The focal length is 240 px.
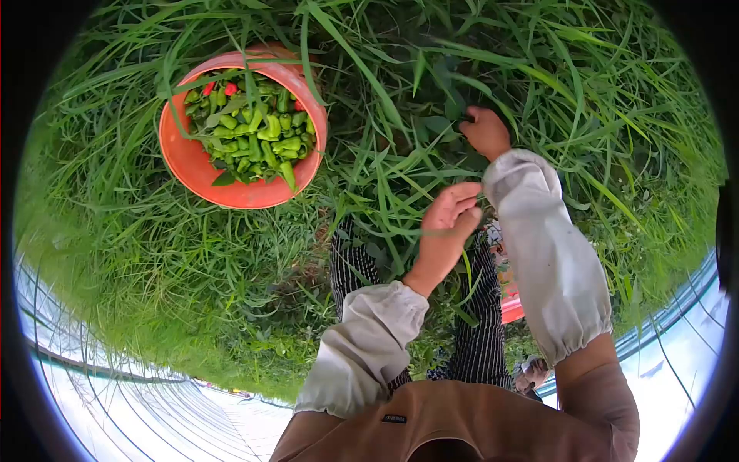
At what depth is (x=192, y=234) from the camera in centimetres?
56.1

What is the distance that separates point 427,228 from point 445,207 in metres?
0.037

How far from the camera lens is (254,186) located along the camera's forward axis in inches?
18.09

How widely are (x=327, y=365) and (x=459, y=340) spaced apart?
36.1 cm

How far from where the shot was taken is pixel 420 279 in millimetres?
312

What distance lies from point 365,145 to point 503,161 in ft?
0.741

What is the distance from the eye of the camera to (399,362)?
1.073 ft

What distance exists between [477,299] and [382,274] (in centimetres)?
25.4

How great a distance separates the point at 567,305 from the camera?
0.176m

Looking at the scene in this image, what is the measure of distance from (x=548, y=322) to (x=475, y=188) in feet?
0.671

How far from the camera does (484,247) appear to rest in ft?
2.124

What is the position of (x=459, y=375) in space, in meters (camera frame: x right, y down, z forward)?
(0.204, 0.322, 0.466)

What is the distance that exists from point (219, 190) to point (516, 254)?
548mm

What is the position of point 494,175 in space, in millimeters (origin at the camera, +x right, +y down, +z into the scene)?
(169, -90, 292)

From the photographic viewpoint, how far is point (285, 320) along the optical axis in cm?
101.9

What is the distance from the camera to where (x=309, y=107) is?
0.302 meters

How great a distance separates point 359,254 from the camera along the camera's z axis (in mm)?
533

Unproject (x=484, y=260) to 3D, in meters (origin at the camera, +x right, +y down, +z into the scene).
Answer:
(0.320, 0.062, 0.632)
